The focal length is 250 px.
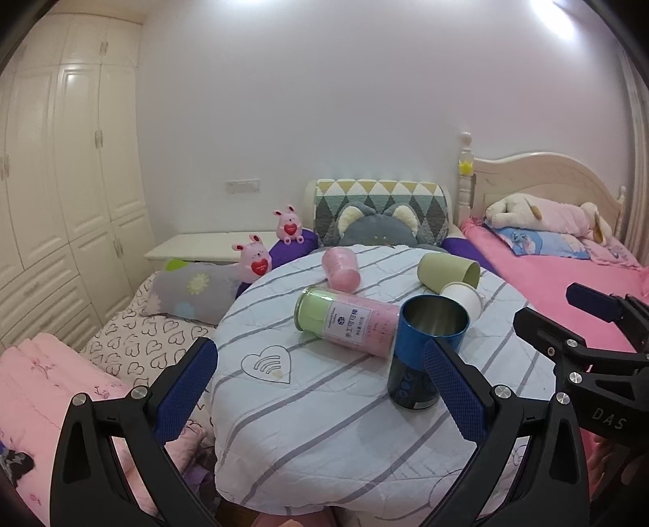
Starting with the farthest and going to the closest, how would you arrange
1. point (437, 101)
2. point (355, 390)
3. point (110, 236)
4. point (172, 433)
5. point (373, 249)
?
point (110, 236)
point (437, 101)
point (373, 249)
point (355, 390)
point (172, 433)

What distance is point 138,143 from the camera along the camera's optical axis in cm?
136.3

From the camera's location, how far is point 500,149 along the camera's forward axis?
3.247 ft

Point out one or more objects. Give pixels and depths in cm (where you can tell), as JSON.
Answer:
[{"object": "pink cup", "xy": [341, 268], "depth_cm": 41.5}, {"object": "pink-and-green canister", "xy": [345, 320], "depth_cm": 28.4}, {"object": "blue metal can-cup", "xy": [424, 349]}, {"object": "green cup", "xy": [448, 272], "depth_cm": 36.8}, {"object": "white paper cup", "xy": [463, 298]}, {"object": "round table", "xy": [325, 426], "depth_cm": 20.8}]

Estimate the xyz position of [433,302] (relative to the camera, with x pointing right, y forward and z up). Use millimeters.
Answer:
(110, 222, -34)

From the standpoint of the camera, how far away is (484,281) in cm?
43.0

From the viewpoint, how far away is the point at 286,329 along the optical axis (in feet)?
1.136

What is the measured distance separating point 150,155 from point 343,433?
2.001m

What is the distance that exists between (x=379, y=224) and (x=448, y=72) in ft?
3.070

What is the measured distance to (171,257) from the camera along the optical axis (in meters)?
1.288

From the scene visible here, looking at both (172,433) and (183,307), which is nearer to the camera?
(172,433)

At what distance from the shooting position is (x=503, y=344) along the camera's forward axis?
0.888 ft

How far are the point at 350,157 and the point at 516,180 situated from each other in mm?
967

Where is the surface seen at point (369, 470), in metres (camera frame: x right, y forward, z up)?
(0.044, 0.162, -0.178)

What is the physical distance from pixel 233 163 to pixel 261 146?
0.692ft

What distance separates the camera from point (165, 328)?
0.963 metres

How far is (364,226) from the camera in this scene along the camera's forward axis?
1.042m

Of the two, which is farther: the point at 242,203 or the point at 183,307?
the point at 242,203
